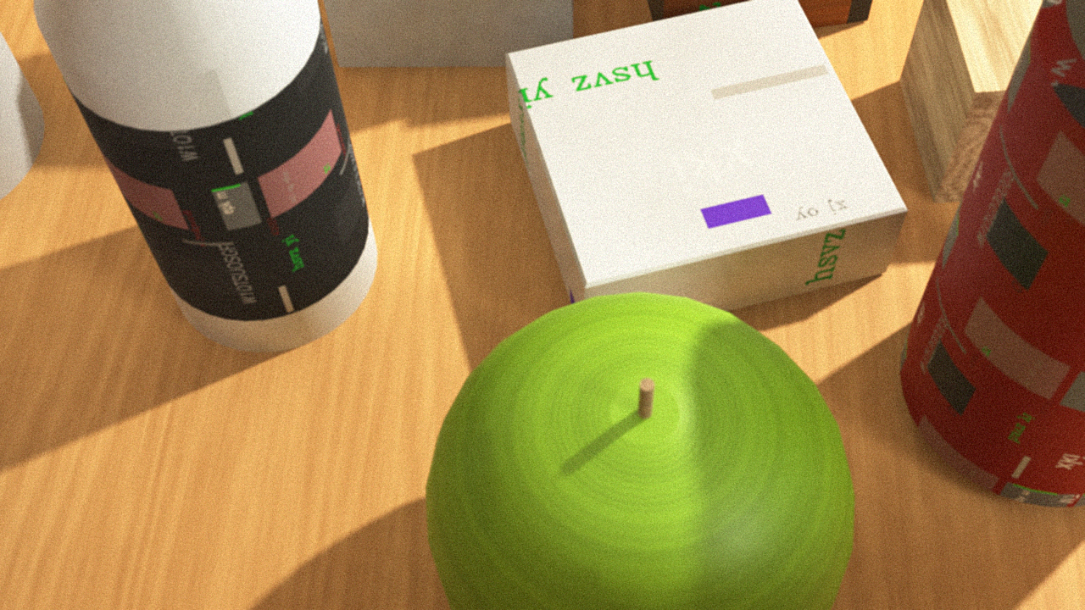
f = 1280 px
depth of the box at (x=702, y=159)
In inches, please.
12.4
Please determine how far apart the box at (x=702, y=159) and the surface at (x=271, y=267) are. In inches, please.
4.2
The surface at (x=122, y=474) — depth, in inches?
12.0
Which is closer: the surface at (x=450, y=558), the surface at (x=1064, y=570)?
surface at (x=450, y=558)
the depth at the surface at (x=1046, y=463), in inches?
10.7
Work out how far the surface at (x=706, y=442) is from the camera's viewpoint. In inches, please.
8.7
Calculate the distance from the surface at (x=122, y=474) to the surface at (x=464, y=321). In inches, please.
3.6
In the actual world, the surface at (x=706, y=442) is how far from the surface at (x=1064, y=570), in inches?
4.5
